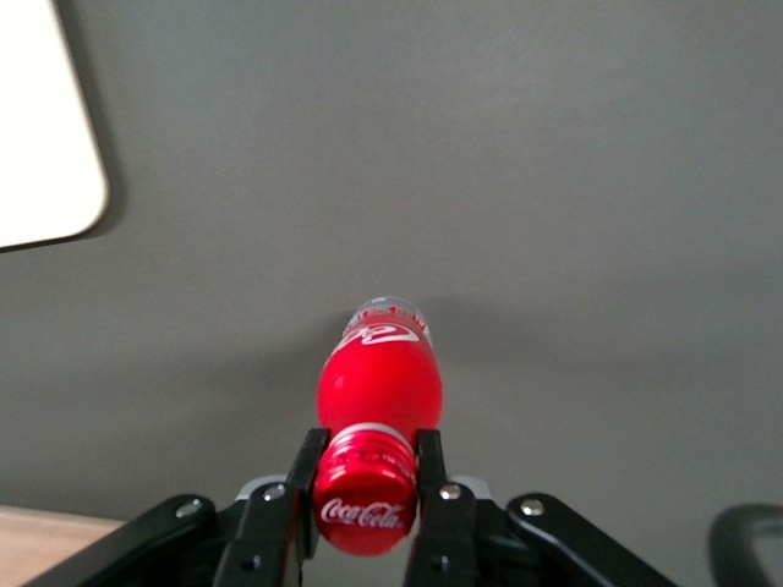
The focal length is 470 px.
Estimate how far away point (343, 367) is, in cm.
17.3
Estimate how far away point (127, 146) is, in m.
0.330
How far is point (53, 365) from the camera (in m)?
0.353
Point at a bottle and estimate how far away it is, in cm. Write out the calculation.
Location: (379, 385)
Edges: (321, 423), (434, 427)
Size in pixels = sqrt((434 - 321)**2 + (427 - 423)**2) = 113 px
True size ~ 3.8 cm
Distance = focal length * true size / size in pixels = 470 * 3.8 / 113 = 15.8 cm
